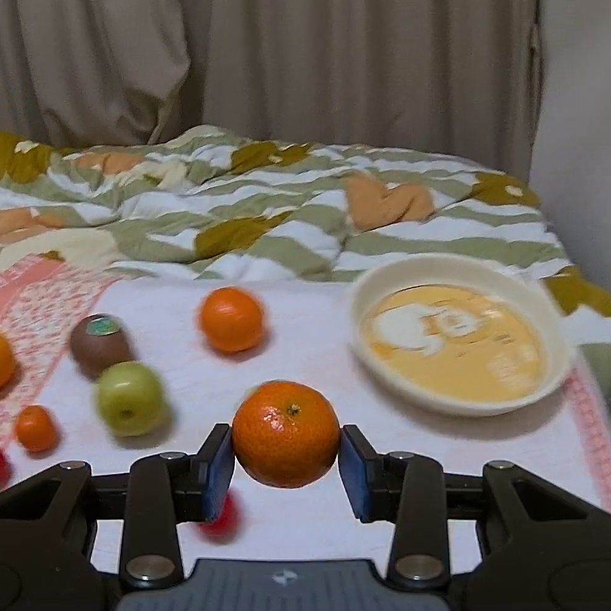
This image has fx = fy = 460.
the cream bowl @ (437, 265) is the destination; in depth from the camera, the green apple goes farther
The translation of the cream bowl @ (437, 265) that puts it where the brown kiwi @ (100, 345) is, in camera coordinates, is 29.9 centimeters left, 7.6 centimeters down and 8.5 centimeters back.
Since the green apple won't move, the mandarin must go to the left in the image to meet it.
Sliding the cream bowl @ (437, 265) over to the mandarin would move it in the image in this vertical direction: down.
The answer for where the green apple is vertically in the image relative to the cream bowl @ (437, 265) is down.
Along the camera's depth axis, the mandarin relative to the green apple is closer.
